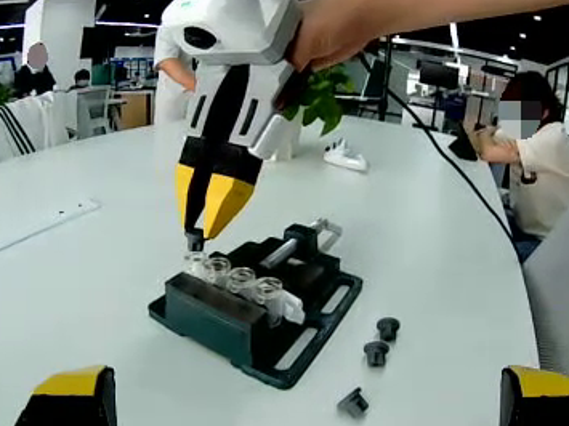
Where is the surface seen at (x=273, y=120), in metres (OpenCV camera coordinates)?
(-0.007, -0.060, 0.214)

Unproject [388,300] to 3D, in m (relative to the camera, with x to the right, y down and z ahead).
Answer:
(0.097, 0.081, 0.298)

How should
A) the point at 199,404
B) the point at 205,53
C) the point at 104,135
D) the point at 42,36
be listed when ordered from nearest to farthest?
1. the point at 199,404
2. the point at 205,53
3. the point at 104,135
4. the point at 42,36

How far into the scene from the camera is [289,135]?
0.742m

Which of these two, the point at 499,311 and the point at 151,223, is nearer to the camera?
the point at 499,311

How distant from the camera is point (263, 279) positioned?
23.0 centimetres

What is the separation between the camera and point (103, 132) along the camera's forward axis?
2768 mm

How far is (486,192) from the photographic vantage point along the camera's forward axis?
2.153 feet

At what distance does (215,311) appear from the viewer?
0.209 meters

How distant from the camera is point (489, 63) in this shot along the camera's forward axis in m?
4.778

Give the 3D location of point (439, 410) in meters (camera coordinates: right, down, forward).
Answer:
(0.102, 0.130, 0.179)

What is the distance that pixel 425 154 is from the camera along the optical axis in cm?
102.2

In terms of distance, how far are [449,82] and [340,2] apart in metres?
4.186

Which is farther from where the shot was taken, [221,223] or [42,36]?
[42,36]

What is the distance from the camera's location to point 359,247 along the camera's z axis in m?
0.394

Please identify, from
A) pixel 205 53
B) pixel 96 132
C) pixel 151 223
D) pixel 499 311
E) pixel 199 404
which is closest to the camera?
pixel 199 404

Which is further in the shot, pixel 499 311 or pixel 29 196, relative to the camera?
pixel 29 196

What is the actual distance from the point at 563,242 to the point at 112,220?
0.575 m

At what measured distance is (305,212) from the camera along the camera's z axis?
487 mm

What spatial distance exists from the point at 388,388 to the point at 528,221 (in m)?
1.110

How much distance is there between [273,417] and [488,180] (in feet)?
2.745

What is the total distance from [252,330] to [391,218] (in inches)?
13.75

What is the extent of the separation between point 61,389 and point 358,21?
0.271 metres
